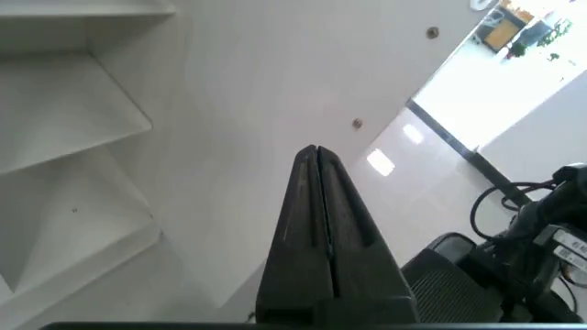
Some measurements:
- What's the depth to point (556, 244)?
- 11 inches
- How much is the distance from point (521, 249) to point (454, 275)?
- 3 inches
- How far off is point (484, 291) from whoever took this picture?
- 11 inches
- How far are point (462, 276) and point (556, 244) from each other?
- 4 inches
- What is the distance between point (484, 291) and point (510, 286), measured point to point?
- 1 inch
